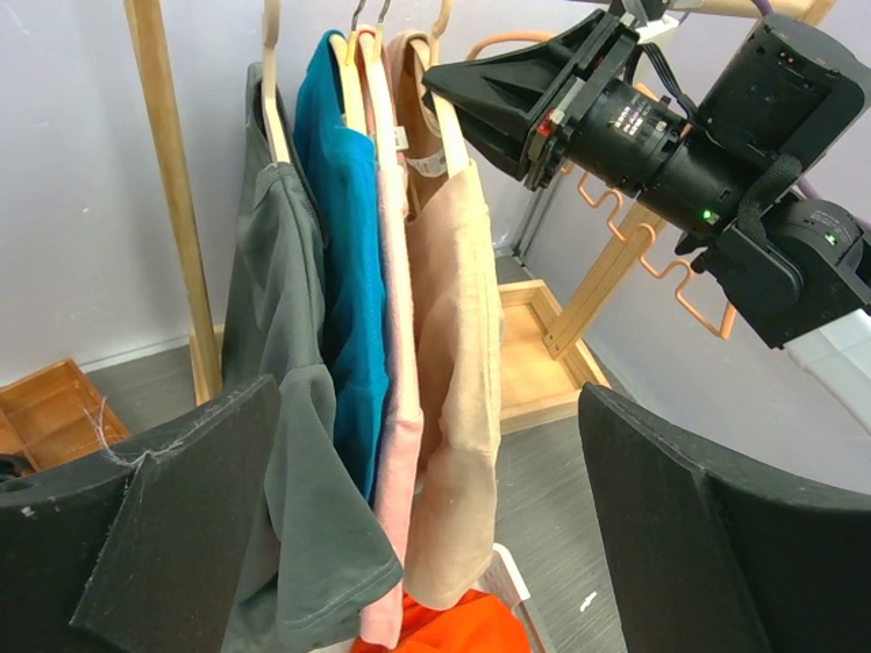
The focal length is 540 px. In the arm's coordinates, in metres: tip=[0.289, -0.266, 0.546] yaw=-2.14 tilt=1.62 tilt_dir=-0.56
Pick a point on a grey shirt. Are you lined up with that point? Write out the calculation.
Grey shirt: at (279, 354)
Spot straight below the gripper: (357, 595)
Error right in the image ≈ -0.054 m
Error up in the image ≈ 0.072 m
Image right, in the arm's axes = (cos(yaw), sin(yaw)) = (cos(-2.14), sin(-2.14)) = (-0.539, -0.842)
Image up, in the arm's axes = (-sin(yaw), cos(yaw)) = (0.842, -0.539)
Move = error right × image right + error up × image up = -0.054 × (-0.539, -0.842) + 0.072 × (0.842, -0.539) = (0.090, 0.007) m
New position = tip + move = (0.289, -0.266) + (0.090, 0.007) = (0.379, -0.259) m
Distance to move = √(0.090² + 0.007²) = 0.090 m
Lined up (within 0.02 m)? 0.090 ≥ 0.02, so no
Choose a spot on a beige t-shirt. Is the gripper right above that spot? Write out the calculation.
Beige t-shirt: at (456, 342)
Spot straight below the gripper: (357, 595)
Error right in the image ≈ 0.036 m
Error up in the image ≈ 0.109 m
Image right, in the arm's axes = (cos(yaw), sin(yaw)) = (cos(-2.14), sin(-2.14)) = (-0.539, -0.842)
Image up, in the arm's axes = (-sin(yaw), cos(yaw)) = (0.842, -0.539)
Move = error right × image right + error up × image up = 0.036 × (-0.539, -0.842) + 0.109 × (0.842, -0.539) = (0.072, -0.089) m
New position = tip + move = (0.289, -0.266) + (0.072, -0.089) = (0.361, -0.355) m
Distance to move = √(0.072² + (-0.089)²) = 0.114 m
Lined up (within 0.02 m)? 0.114 ≥ 0.02, so no
